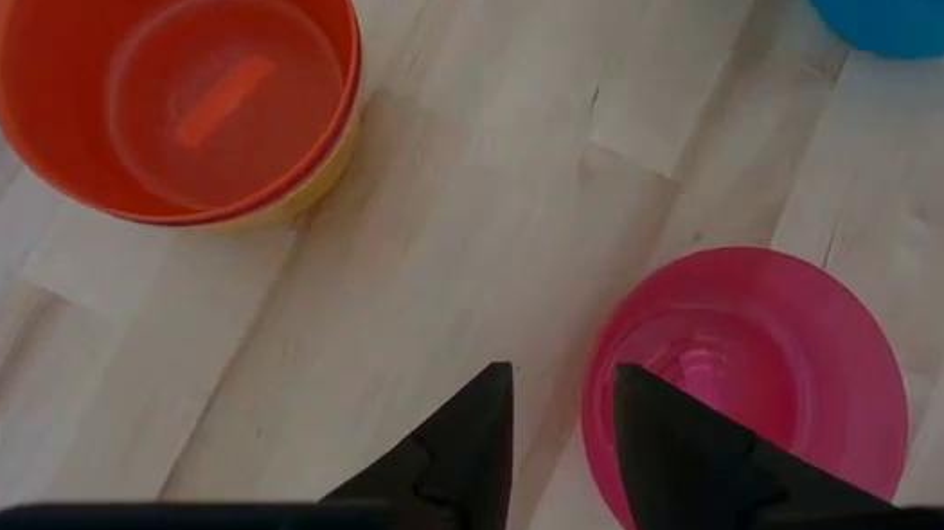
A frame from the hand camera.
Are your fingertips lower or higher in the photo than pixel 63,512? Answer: higher
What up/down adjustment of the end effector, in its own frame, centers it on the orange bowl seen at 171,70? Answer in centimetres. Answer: up 6.0 centimeters
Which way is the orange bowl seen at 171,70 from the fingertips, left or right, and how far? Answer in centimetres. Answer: left 14.9 centimeters
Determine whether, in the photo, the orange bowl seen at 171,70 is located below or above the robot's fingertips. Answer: above
